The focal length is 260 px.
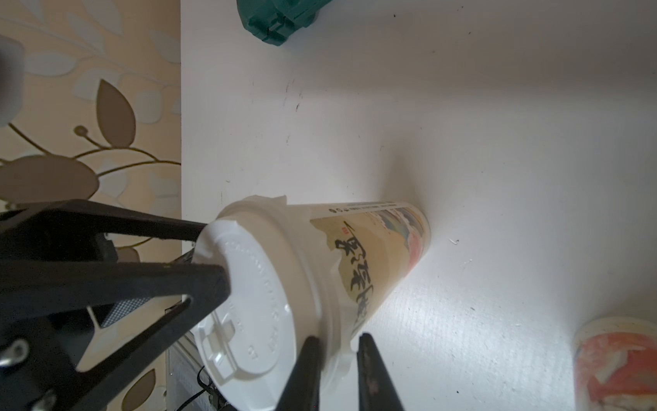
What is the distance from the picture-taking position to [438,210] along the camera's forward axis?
230mm

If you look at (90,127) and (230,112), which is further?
(90,127)

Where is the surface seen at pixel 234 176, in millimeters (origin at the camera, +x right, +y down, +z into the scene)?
(-149, -43, 415)

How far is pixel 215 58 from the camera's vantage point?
0.424 metres

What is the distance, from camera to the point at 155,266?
108 mm

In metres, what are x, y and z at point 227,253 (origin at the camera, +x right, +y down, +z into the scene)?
(-0.047, 0.021, 0.122)

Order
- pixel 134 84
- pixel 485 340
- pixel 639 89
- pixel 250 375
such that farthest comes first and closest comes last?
pixel 134 84 > pixel 485 340 > pixel 639 89 > pixel 250 375

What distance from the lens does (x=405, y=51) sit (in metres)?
0.237

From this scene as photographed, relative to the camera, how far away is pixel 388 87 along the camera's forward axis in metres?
0.249

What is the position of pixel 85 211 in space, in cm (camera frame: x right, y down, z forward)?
(-12.6, 0.3, 13.8)

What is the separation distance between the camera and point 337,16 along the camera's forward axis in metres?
0.278

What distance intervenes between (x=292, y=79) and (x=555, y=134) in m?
0.269

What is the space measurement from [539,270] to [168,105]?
66.8 cm

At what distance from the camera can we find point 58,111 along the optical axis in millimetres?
440

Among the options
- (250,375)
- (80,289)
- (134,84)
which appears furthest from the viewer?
(134,84)

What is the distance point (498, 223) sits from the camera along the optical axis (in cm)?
20.3

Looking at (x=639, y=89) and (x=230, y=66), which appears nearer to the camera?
(x=639, y=89)

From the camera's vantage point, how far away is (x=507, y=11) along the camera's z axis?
0.189m

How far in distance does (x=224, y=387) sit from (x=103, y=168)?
21.54 inches

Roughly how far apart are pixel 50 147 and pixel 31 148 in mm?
21

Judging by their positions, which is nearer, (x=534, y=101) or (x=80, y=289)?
(x=80, y=289)

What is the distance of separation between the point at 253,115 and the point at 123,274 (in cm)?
31.2

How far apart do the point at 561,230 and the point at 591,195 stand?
28mm
